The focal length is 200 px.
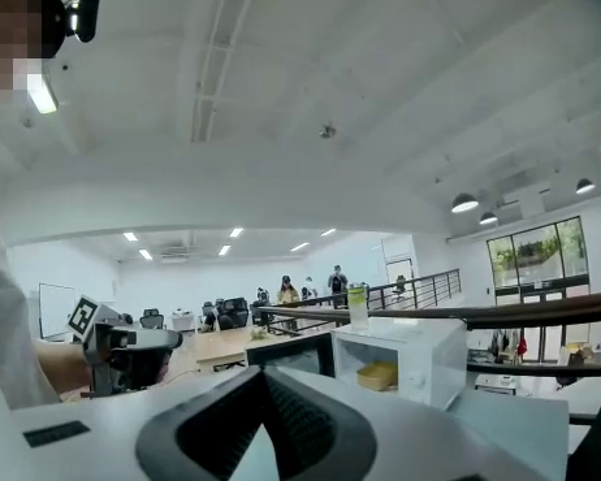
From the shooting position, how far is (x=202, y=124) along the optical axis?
217.4 centimetres

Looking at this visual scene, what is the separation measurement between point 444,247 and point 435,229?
3.399 feet

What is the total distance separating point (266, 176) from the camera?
2906 millimetres

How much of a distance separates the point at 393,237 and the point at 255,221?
4332mm

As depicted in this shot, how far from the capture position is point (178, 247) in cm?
476.0

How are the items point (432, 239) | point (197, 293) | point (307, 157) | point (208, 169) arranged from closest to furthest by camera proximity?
point (208, 169) → point (307, 157) → point (197, 293) → point (432, 239)

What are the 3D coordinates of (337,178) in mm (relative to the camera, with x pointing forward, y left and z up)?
(3620, -689, 1134)

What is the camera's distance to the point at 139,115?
1.783m

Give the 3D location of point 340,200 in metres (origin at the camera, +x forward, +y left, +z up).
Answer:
(3.567, -0.715, 0.713)

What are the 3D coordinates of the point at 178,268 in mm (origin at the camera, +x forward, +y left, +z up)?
(4841, 3420, -732)

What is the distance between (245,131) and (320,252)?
13.786 ft

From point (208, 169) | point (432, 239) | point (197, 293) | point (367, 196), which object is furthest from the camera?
point (432, 239)

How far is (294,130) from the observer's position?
2.958 meters

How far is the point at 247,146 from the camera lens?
2833 mm

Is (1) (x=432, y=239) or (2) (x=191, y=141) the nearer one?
(2) (x=191, y=141)

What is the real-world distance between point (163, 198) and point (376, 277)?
210.05 inches

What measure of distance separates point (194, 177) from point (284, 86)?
5.392ft

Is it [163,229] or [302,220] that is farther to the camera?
[302,220]

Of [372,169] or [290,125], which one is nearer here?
[290,125]

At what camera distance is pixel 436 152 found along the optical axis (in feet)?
12.362

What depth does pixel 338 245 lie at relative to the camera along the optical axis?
19.851 feet

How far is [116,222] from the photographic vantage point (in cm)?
177.5

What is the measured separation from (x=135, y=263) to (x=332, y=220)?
5.219 m
